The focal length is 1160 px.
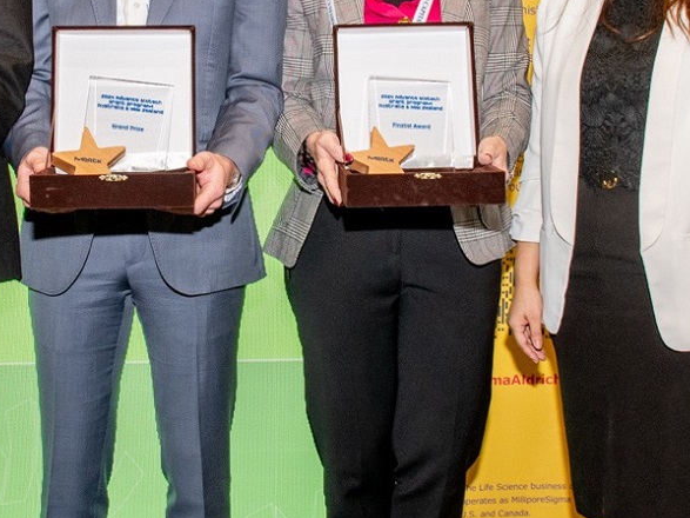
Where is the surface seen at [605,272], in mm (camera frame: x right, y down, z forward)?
(489, 23, 2347)

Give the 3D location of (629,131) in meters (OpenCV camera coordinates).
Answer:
(0.53, -0.24, 2.32)

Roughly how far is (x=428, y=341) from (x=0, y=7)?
1.05 meters

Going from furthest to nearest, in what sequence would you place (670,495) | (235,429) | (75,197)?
(235,429) → (670,495) → (75,197)

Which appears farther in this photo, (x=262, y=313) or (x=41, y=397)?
(x=262, y=313)

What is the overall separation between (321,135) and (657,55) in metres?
0.64

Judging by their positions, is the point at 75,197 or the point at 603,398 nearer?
the point at 75,197

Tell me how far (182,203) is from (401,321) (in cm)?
56

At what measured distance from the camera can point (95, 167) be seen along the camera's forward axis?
204 cm

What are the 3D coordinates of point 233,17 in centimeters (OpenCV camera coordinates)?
(-22, -48, 231)

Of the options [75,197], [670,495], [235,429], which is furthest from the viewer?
[235,429]

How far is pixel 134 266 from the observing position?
88.8 inches

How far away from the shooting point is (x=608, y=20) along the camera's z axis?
2362 mm

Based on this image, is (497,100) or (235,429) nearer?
(497,100)

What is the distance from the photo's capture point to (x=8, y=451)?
2.96 m

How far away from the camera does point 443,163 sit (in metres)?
2.25

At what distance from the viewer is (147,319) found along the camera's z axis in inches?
91.0

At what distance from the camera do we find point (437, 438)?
2382 millimetres

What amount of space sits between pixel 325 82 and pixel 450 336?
56cm

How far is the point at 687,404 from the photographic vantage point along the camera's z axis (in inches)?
91.8

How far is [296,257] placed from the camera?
2364mm

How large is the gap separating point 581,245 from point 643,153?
8.3 inches

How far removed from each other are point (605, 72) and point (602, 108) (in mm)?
71
